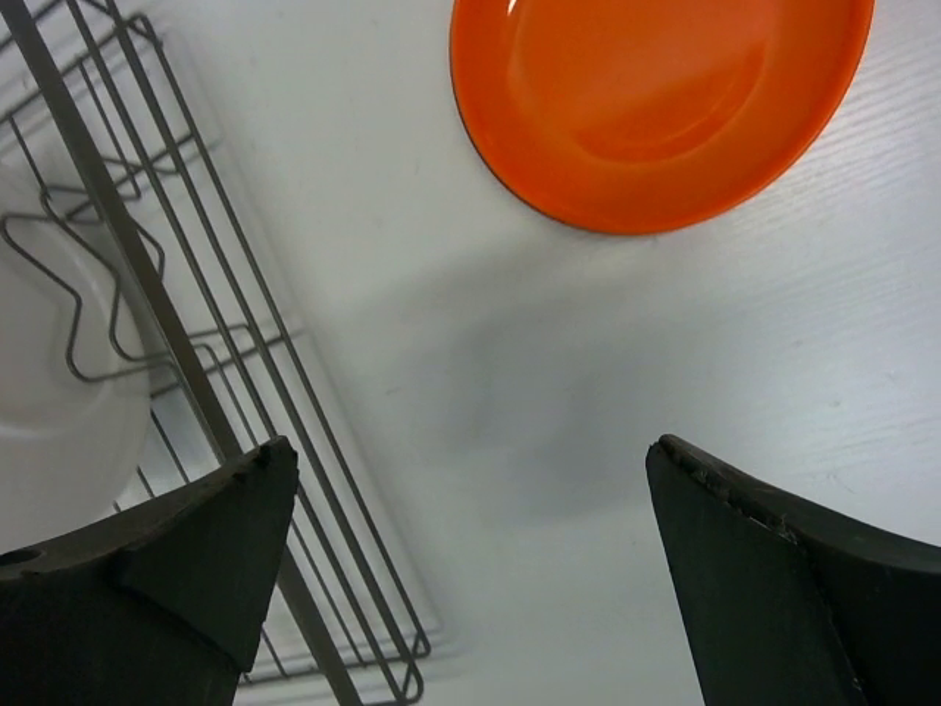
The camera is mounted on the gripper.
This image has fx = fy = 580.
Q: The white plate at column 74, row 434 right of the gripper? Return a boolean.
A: false
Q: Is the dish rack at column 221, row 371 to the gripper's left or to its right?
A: left
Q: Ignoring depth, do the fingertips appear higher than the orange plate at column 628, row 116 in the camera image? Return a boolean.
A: false
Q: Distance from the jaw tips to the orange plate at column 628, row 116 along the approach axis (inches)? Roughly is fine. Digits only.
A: 6
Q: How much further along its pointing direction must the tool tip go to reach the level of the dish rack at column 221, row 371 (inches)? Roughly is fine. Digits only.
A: 5
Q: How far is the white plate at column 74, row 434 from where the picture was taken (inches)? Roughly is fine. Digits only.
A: 10
